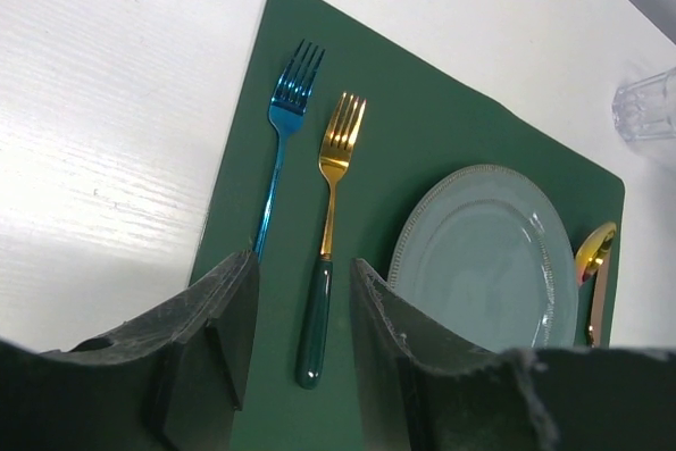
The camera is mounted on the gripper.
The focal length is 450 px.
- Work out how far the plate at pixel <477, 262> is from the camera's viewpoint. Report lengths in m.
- 0.361m.
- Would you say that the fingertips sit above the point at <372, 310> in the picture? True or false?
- True.
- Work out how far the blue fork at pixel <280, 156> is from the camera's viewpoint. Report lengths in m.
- 0.279m.
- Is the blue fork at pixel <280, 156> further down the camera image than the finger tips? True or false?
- False.
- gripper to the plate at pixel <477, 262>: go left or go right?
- Right.
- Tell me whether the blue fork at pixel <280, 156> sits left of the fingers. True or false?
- True.
